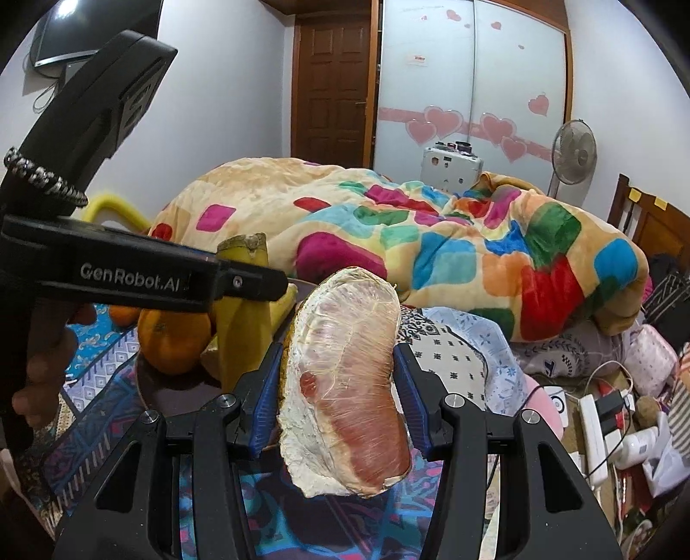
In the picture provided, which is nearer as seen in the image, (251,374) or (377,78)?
(251,374)

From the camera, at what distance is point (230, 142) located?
1.74 metres

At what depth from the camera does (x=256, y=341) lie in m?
0.14

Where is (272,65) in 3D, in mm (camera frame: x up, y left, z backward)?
(2108, 618, -1841)

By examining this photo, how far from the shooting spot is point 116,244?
0.05 metres

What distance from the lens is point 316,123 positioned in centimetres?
231.2

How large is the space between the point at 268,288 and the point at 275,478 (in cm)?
11.4

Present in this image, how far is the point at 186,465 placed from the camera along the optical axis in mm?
120

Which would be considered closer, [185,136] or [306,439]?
[306,439]

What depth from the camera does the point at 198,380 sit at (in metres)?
0.18

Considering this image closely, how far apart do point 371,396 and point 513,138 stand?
2.10 metres

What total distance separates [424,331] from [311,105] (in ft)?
8.96

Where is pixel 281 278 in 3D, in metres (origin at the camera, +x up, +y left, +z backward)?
(0.004, 0.030, -0.143)

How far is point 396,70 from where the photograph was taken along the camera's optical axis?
1.41 m

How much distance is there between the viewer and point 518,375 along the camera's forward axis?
0.982 ft

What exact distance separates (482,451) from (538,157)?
218.7 centimetres

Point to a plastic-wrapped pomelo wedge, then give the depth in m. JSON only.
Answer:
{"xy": [345, 387], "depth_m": 0.094}

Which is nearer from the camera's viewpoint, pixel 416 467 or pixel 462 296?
pixel 416 467
